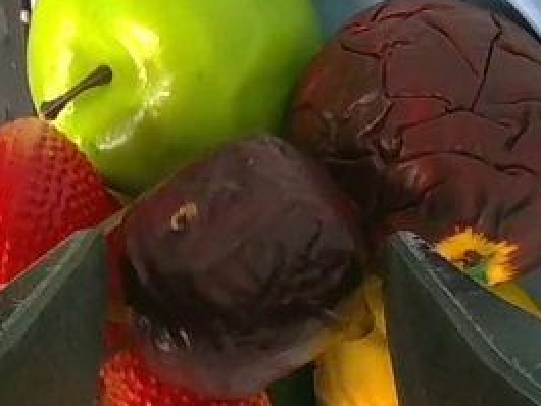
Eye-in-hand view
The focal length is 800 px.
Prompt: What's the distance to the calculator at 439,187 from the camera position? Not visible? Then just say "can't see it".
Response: can't see it

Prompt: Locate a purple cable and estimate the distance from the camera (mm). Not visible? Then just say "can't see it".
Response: can't see it

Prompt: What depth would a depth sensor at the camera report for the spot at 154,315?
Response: 153 mm.

